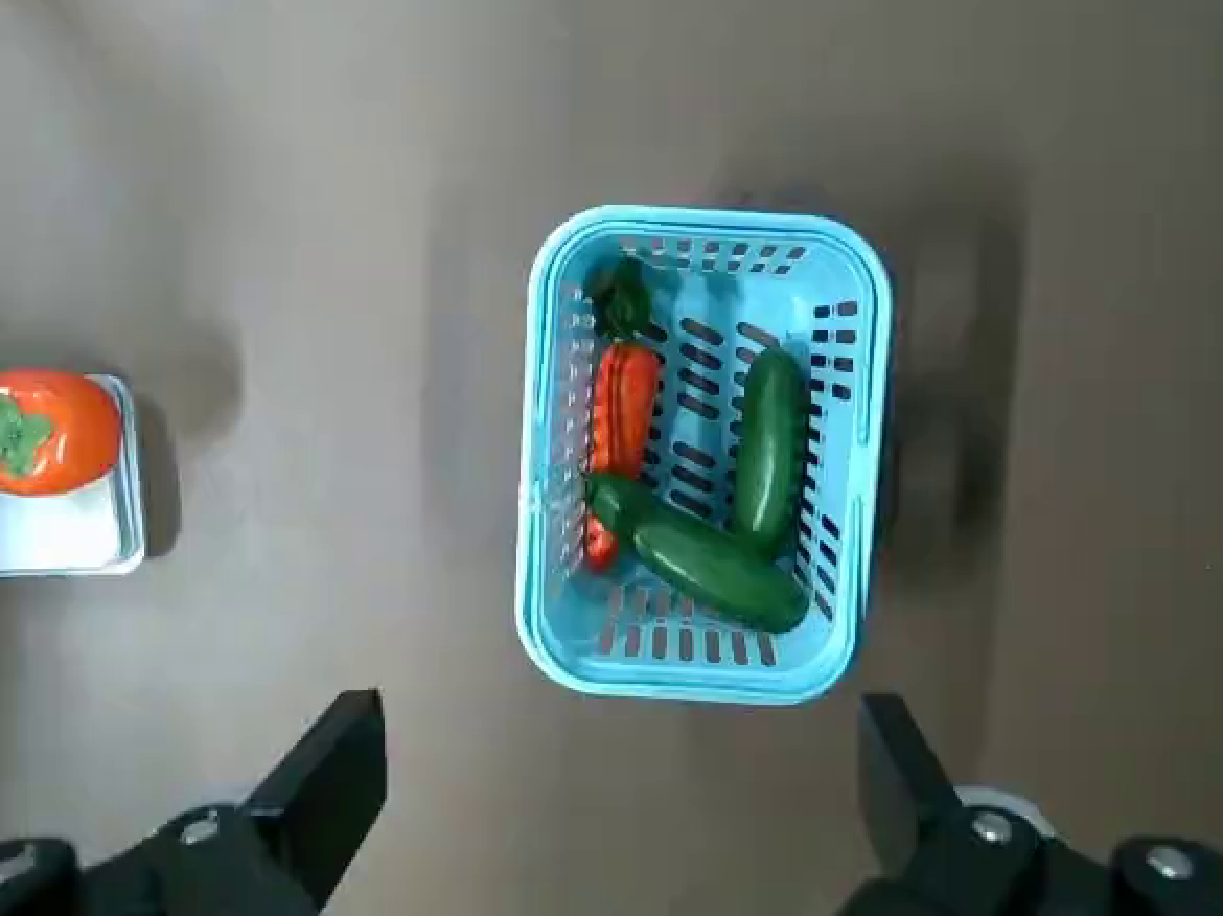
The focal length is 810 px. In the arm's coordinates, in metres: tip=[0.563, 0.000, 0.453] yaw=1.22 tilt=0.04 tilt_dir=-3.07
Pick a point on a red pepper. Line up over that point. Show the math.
Red pepper: pixel (621, 415)
Going straight down, the gripper lands at: (673, 446)
Offset right in the picture ≈ -0.034 m
Offset up in the picture ≈ 0.027 m
Picture right, in the arm's axes = (cos(yaw), sin(yaw)) = (cos(1.22), sin(1.22)) = (0.344, 0.939)
Picture up, in the arm's axes = (-sin(yaw), cos(yaw)) = (-0.939, 0.344)
Move = offset right × picture right + offset up × picture up = -0.034 × (0.344, 0.939) + 0.027 × (-0.939, 0.344) = (-0.037, -0.023) m
Target = tip + move = (0.563, 0.000) + (-0.037, -0.023) = (0.526, -0.023) m
Distance to move = √((-0.037)² + (-0.023)²) = 0.044 m
Already lined up (within 0.02 m)? 0.044 ≥ 0.02, so no
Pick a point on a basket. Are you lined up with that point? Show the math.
Basket: pixel (546, 636)
Going straight down, the gripper lands at: (673, 446)
Offset right in the picture ≈ -0.070 m
Offset up in the picture ≈ -0.093 m
Picture right, in the arm's axes = (cos(yaw), sin(yaw)) = (cos(1.22), sin(1.22)) = (0.344, 0.939)
Picture up, in the arm's axes = (-sin(yaw), cos(yaw)) = (-0.939, 0.344)
Move = offset right × picture right + offset up × picture up = -0.070 × (0.344, 0.939) + (-0.093) × (-0.939, 0.344) = (0.063, -0.098) m
Target = tip + move = (0.563, 0.000) + (0.063, -0.098) = (0.626, -0.098) m
Distance to move = √(0.063² + (-0.098)²) = 0.117 m
Lined up (within 0.02 m)? 0.117 ≥ 0.02, so no
